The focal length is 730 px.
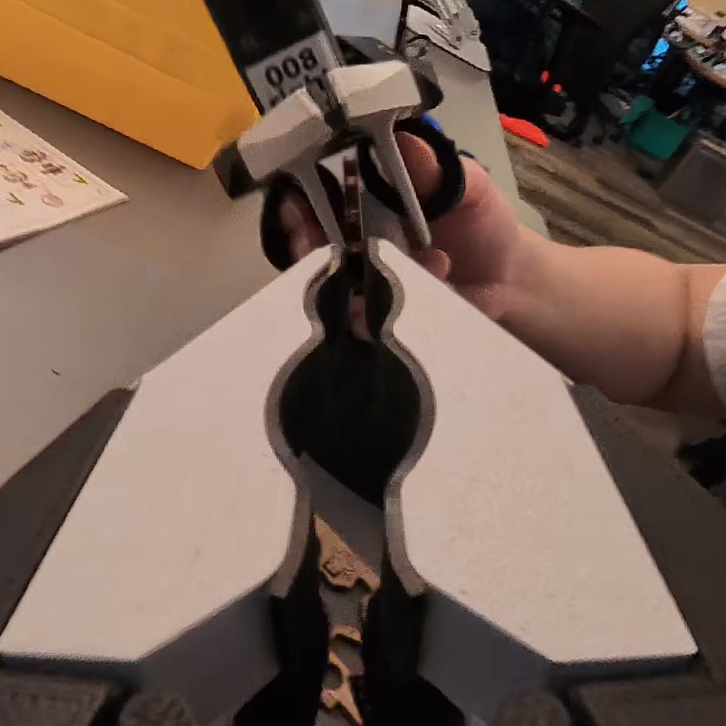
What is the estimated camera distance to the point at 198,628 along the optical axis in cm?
6.9

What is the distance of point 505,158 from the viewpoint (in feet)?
2.92

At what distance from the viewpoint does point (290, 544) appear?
0.08m

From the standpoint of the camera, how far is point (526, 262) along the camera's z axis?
387mm

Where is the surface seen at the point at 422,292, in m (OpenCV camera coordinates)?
(0.009, -0.012, 0.115)

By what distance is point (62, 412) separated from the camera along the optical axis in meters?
0.27

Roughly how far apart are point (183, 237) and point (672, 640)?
35.7 centimetres

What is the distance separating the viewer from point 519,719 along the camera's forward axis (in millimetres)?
61

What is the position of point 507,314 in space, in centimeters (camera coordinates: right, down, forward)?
(7.6, -2.8, 38.7)

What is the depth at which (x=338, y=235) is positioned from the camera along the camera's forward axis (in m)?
0.23

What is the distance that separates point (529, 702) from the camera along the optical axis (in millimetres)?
62

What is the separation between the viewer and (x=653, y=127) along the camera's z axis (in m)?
4.65

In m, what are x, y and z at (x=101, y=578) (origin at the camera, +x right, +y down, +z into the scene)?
(-0.026, 0.021, 0.073)
